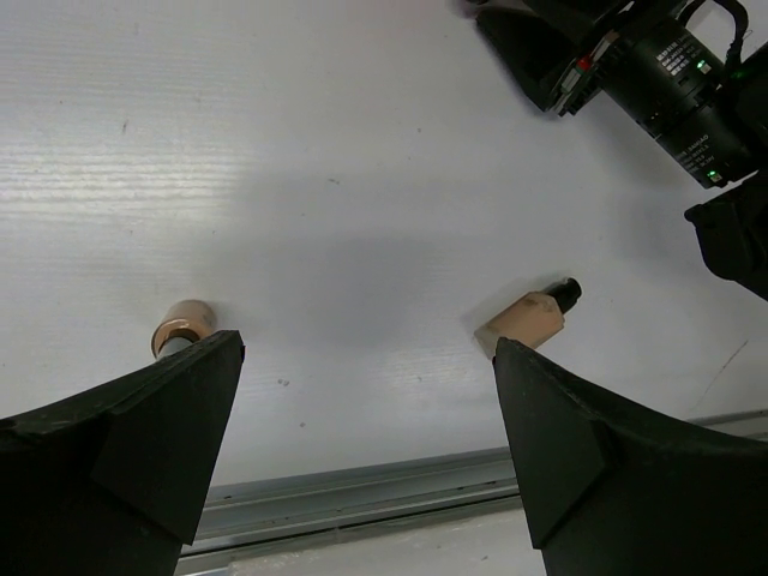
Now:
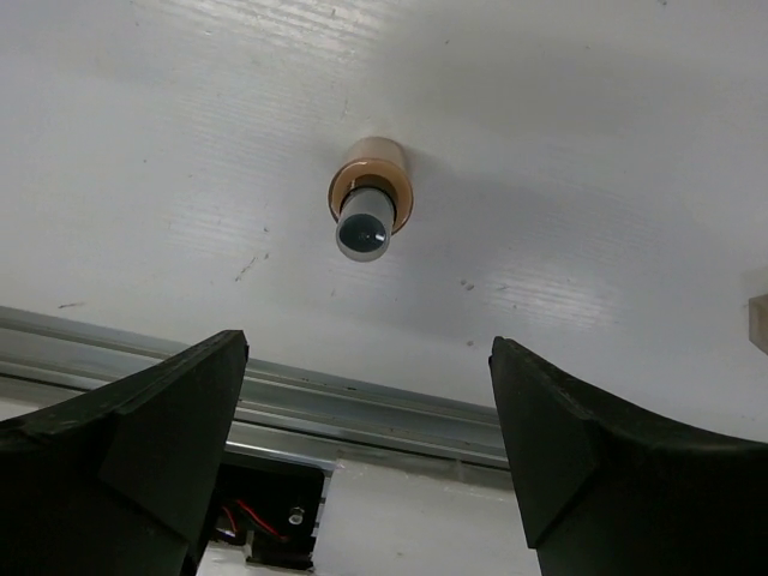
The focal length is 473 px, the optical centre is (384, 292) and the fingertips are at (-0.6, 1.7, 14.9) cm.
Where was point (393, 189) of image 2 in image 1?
[196, 336]
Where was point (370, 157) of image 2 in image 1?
[180, 317]
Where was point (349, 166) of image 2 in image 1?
[165, 324]
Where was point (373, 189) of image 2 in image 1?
[181, 338]
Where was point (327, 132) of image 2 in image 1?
[145, 306]
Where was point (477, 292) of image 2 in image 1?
[292, 385]
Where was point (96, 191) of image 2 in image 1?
out of view
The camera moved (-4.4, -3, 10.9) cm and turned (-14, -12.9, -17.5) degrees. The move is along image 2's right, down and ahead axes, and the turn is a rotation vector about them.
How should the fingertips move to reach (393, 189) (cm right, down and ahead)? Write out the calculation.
Match in image 1: (196, 336)
Lens distortion: small
With the camera's turn undone = (196, 336) rotated by (14, 12.9, 17.5) degrees = (320, 181)
Shift in x = 320 - 393 = -73 px
Pixels from centre = 320 - 384 = -64 px
Depth = (focal length * move right - pixels from centre * move ahead) / shift = (473 * (-4.4) - (-64) * 10.9) / (-73) = (-2081.2 - (-697.6)) / (-73) = -1383.6 / (-73) = 19.0 cm
Right of the camera = (x - centre x) * depth / focal length = (393 - 384) * 19.0 / 473 = 0.4 cm
Down from the camera = (y - centre y) * depth / focal length = (189 - 292) * 19.0 / 473 = -4.1 cm
From the fingertips = (right, down, depth) - fingertips = (0.4, -4.1, 19.0) - (-0.6, 1.7, 14.9) = (1.0, -5.8, 4.1) cm
Would the fingertips close on that exact spot? no
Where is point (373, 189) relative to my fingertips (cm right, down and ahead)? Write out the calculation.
Match in image 1: (181, 338)
Lens distortion: small
With the camera's turn undone = (181, 338) rotated by (14, 12.9, 17.5) degrees = (307, 179)
Shift in x = 307 - 373 = -66 px
Pixels from centre = 307 - 384 = -77 px
Depth = (focal length * move right - pixels from centre * move ahead) / shift = (473 * (-4.4) - (-77) * 10.9) / (-66) = (-2081.2 - (-839.3)) / (-66) = -1241.9 / (-66) = 18.8 cm
Right of the camera = (x - centre x) * depth / focal length = (373 - 384) * 18.8 / 473 = -0.4 cm
Down from the camera = (y - centre y) * depth / focal length = (189 - 292) * 18.8 / 473 = -4.1 cm
From the fingertips = (right, down, depth) - fingertips = (-0.4, -4.1, 18.8) - (-0.6, 1.7, 14.9) = (0.2, -5.8, 3.9) cm
Would the fingertips close on that exact spot? no
